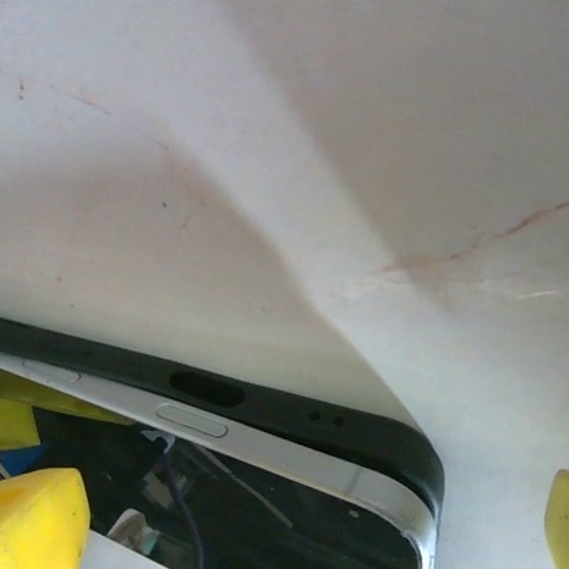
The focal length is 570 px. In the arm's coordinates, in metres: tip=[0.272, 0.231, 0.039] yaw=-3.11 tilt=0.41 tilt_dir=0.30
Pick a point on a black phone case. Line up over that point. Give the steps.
Black phone case: at (378, 442)
Going straight down, the gripper lands at: (357, 419)
Offset right in the image ≈ 0.005 m
Offset up in the image ≈ -0.003 m
Image right, in the arm's axes = (cos(yaw), sin(yaw)) = (cos(-3.11), sin(-3.11)) = (-1.000, -0.032)
Image up, in the arm's axes = (-sin(yaw), cos(yaw)) = (0.032, -1.000)
Move = offset right × image right + offset up × image up = 0.005 × (-1.000, -0.032) + (-0.003) × (0.032, -1.000) = (-0.005, 0.003) m
Target = tip + move = (0.272, 0.231) + (-0.005, 0.003) = (0.267, 0.234) m
Distance to move = √((-0.005)² + 0.003²) = 0.006 m
Lined up to begin with (within 0.02 m)? 0.006 < 0.02, so yes
